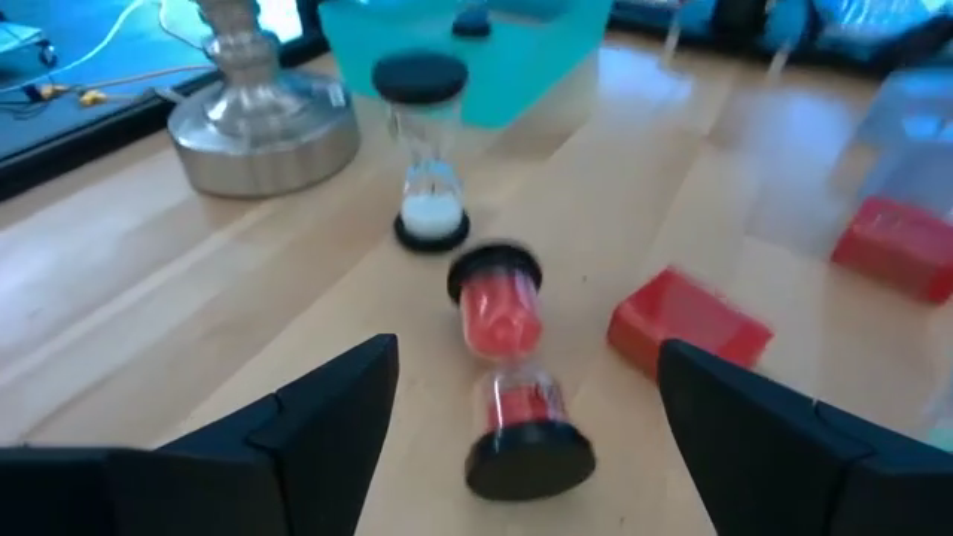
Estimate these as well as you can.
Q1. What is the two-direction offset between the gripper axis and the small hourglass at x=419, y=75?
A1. 1.6 in left / 2.6 in up

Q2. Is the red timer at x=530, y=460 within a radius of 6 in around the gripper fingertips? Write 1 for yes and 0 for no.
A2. 1

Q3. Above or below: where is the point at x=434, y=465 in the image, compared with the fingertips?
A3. below

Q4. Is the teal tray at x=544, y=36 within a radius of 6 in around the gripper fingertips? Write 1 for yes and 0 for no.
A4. 0

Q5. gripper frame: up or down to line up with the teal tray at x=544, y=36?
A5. up

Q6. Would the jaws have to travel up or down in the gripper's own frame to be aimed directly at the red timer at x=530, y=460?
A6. down

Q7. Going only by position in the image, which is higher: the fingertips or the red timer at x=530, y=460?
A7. the fingertips

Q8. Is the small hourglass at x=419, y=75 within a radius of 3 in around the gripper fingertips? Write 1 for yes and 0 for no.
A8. 0

